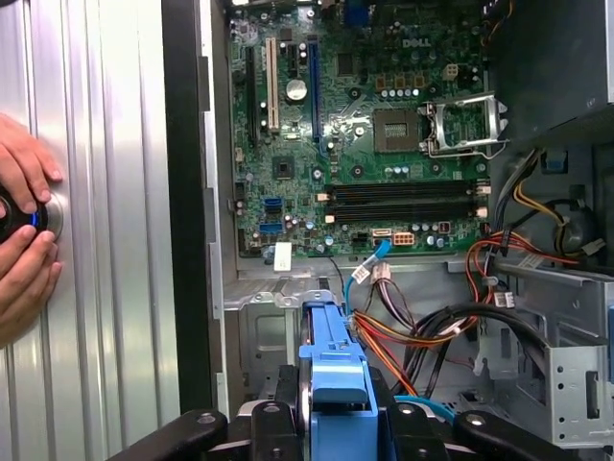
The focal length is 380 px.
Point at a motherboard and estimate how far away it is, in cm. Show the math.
Position in the image: (340, 84)
Endpoints: (233, 131), (486, 124)
Size in the image = √((486 − 233)² + (131 − 124)²) = 253 px
Real size ≈ 24.1 cm
Distance from the camera = focal length × real size ÷ size in the image = 380 × 24.1 ÷ 253 = 36.2 cm
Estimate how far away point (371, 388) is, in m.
0.13
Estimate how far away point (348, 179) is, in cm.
36.6
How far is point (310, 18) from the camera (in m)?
0.36
